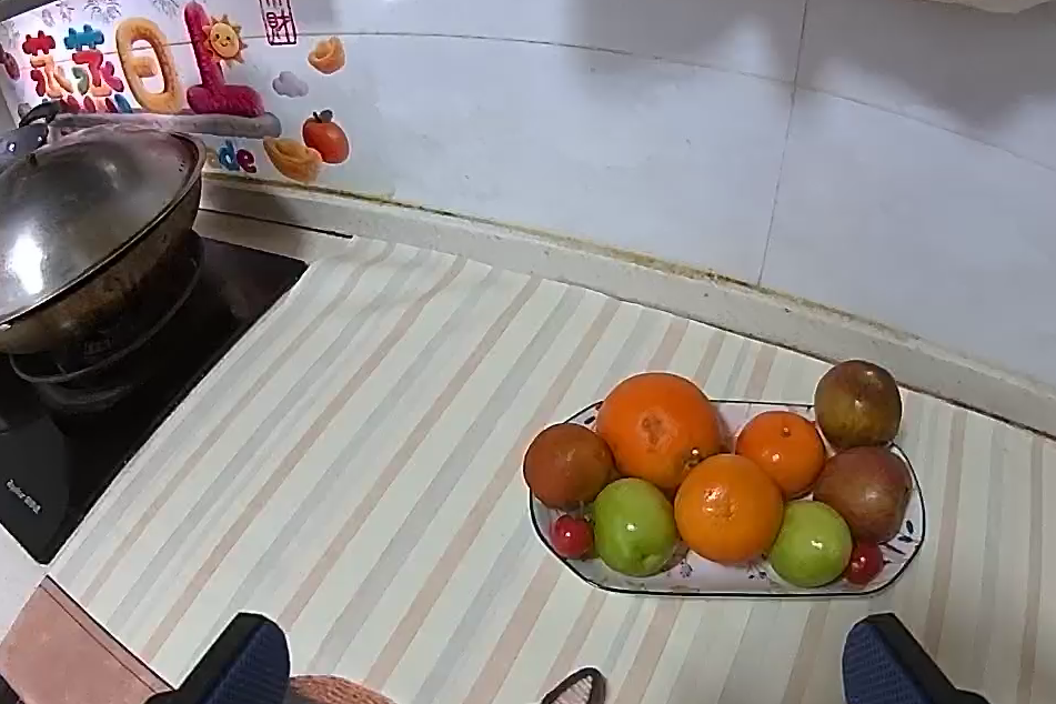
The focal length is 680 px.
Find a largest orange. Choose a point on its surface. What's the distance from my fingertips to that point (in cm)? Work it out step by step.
Where the fingertips would meet: at (559, 595), depth: about 13.1 cm
Largest orange: at (659, 424), depth: about 42.0 cm
Ahead = object depth - fingertip depth = 42.0 - 13.1 = 28.9 cm
Right of the fingertips: about 6.1 cm
Down from the fingertips: about -3.1 cm
Distance = sqrt(ahead^2 + right^2 + down^2) = sqrt(28.9^2 + 6.1^2 + (-3.1)^2) = 29.7 cm
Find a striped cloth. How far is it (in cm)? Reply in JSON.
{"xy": [338, 490], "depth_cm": 48.7}
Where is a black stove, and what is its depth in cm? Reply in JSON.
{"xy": [42, 430], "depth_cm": 52.8}
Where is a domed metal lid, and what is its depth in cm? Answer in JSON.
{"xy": [60, 214], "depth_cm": 44.9}
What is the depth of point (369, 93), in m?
0.56
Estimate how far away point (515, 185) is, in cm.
58.1
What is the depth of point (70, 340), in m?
0.48
